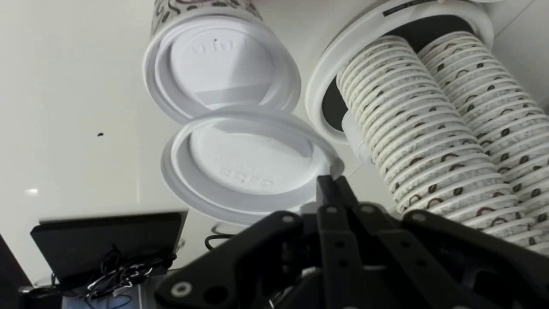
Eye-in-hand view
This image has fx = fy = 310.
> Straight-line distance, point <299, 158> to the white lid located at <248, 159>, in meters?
0.030
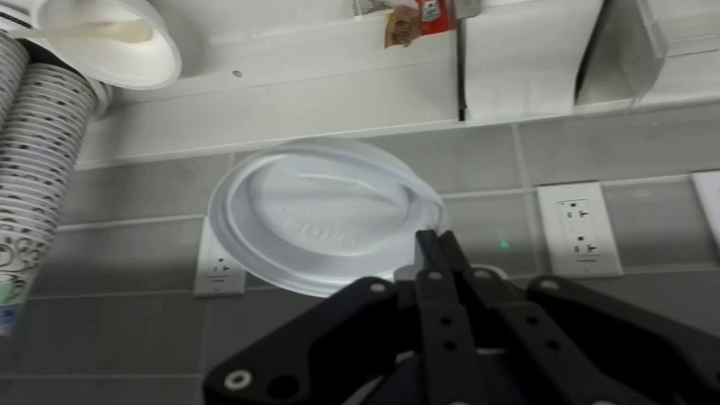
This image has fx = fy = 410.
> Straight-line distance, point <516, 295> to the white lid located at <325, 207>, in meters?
0.097
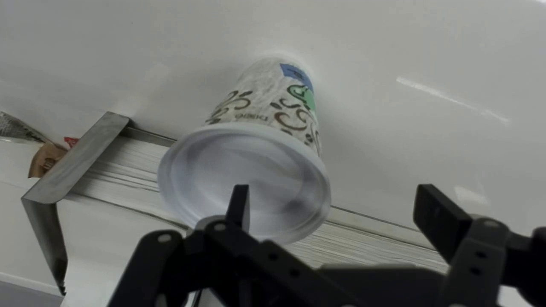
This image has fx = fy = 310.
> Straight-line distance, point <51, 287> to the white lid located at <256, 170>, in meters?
0.297
